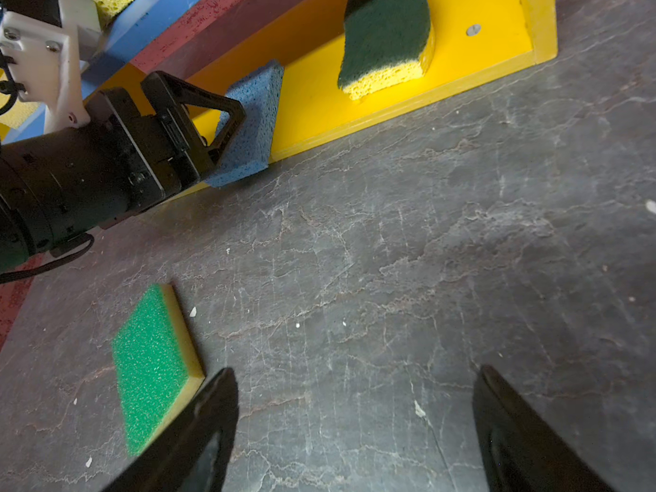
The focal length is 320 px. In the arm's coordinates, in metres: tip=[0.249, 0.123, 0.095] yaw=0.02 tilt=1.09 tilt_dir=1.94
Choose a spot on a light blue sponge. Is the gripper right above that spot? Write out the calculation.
Light blue sponge: at (252, 146)
Going straight down, the gripper lands at: (446, 396)
Offset right in the picture: about -0.139 m
Offset up in the picture: about 0.184 m
Picture right, in the arm's axes = (cos(yaw), sin(yaw)) = (cos(0.02), sin(0.02)) = (1.000, 0.020)
Picture up, in the arm's axes = (-sin(yaw), cos(yaw)) = (-0.020, 1.000)
Move = offset right * picture right + offset up * picture up = -0.139 * (1.000, 0.020) + 0.184 * (-0.020, 1.000) = (-0.143, 0.181) m
Goal = tip + move = (0.249, 0.123) + (-0.143, 0.181) = (0.106, 0.304) m
Distance to move = sqrt((-0.143)^2 + 0.181^2) = 0.231 m
Lined up (within 0.02 m)? 0.231 >= 0.02, so no
